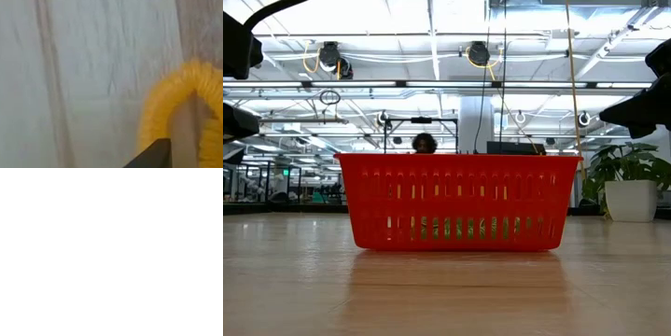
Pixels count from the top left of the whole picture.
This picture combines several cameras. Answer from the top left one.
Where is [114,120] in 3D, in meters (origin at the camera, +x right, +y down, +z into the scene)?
(0.002, 0.013, 0.127)

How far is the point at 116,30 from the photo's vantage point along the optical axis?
12.6cm

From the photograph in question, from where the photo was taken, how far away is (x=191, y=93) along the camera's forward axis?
0.386 feet

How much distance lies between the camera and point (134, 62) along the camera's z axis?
0.125 meters

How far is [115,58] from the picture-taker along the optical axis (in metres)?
0.126

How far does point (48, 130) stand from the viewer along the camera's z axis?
13.1 centimetres

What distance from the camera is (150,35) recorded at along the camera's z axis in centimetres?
12.4

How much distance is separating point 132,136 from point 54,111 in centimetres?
2.9

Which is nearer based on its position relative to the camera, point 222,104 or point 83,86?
point 222,104

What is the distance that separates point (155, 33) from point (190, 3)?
0.016 m

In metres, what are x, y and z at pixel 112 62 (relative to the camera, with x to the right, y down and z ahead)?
(0.001, -0.007, 0.126)

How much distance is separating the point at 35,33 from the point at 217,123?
2.77 inches

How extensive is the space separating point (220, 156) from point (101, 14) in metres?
0.063

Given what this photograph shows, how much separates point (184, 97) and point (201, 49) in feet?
0.062

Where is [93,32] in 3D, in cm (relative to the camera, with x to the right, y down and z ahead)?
(-0.6, -1.8, 12.7)

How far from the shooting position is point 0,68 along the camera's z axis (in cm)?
13.4

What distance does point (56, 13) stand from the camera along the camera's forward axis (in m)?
0.130

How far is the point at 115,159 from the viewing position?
0.418ft

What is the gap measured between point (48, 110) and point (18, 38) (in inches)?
1.07
